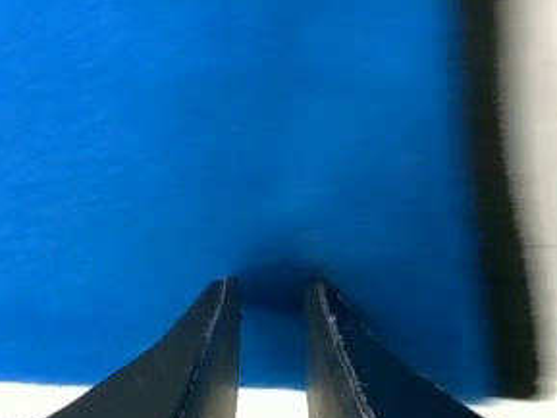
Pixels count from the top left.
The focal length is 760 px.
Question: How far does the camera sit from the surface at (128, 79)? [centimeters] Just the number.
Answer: 14.6

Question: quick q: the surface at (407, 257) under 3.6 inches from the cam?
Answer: No

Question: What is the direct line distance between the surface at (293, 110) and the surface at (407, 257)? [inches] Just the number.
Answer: 1.4

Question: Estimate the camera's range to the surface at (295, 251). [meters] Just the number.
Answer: 0.150

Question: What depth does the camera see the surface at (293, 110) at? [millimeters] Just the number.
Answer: 138

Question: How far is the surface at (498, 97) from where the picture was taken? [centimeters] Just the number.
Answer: 12.7

